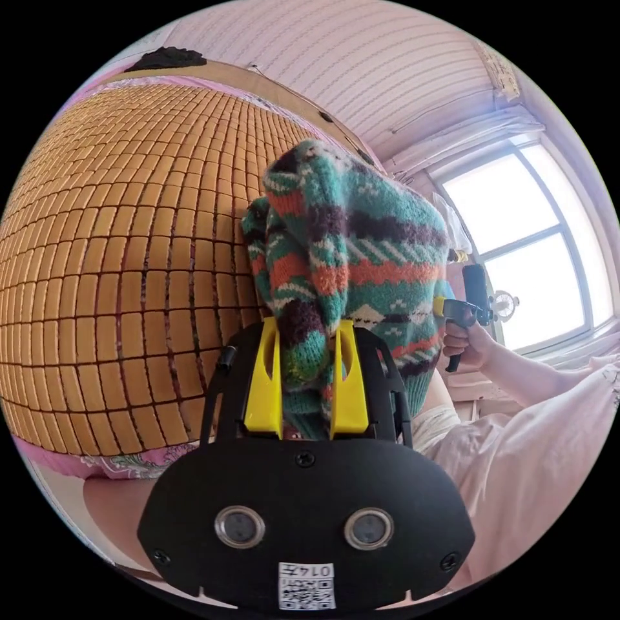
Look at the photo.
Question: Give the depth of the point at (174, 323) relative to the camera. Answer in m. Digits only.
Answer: 0.153

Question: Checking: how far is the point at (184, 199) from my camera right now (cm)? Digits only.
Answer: 17.8

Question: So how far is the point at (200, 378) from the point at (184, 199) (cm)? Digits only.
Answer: 23.1

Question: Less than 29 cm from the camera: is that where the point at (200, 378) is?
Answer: Yes

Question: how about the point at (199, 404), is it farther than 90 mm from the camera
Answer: Yes

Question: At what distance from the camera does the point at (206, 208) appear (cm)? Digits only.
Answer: 19.9

